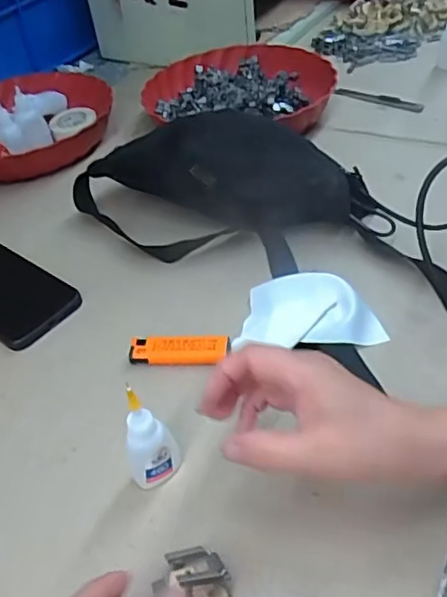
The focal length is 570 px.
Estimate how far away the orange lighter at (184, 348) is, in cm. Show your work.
Edge pixels: (129, 351), (228, 349)
Actual size ~ 8.0 cm
Size in pixels = sqrt((228 - 129)**2 + (351 - 349)**2) = 99 px
Distance from the camera = focal length * actual size / size in pixels = 570 * 8.0 / 99 = 46.1 cm
